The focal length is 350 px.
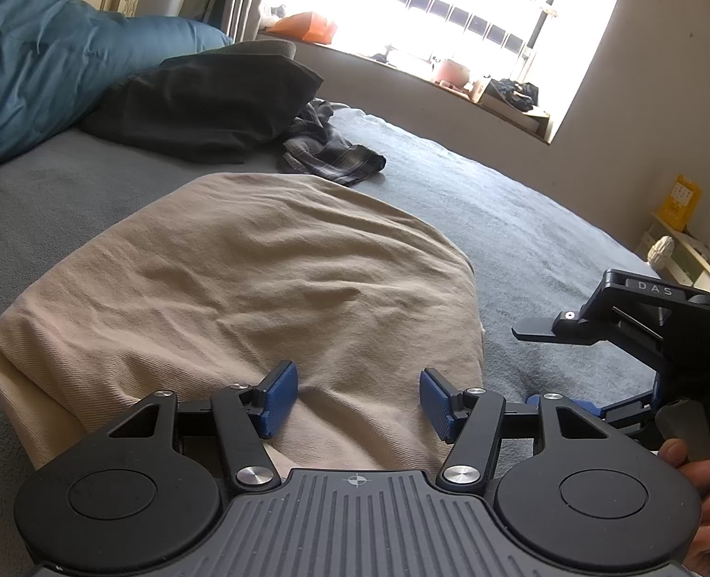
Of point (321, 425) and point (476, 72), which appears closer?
point (321, 425)

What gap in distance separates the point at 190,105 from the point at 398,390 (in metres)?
0.401

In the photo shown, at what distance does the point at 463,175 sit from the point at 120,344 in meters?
0.645

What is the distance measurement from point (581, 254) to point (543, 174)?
103.1cm

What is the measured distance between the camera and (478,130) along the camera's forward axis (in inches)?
52.30

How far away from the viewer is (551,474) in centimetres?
5.4

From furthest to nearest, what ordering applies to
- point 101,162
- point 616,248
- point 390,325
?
point 616,248
point 101,162
point 390,325

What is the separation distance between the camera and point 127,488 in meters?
0.048

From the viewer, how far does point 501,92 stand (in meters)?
1.385

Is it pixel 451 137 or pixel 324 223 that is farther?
pixel 451 137

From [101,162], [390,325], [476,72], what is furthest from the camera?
[476,72]

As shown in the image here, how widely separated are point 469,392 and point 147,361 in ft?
0.386

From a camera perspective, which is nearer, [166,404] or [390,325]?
[166,404]

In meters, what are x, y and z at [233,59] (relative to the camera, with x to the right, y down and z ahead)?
(-0.170, -0.318, 0.390)

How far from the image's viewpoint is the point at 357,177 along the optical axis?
0.412 meters

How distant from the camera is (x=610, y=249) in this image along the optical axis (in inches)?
27.37

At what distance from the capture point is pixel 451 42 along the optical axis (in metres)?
1.664

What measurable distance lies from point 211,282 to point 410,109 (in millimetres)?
1412

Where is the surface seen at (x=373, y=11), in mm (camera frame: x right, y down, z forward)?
(106, -1657, 1610)

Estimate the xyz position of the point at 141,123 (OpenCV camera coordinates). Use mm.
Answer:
(-254, -196, 326)

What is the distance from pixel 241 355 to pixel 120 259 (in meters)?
0.079

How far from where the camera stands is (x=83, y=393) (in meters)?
0.094

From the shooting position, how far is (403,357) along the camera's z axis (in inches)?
6.71
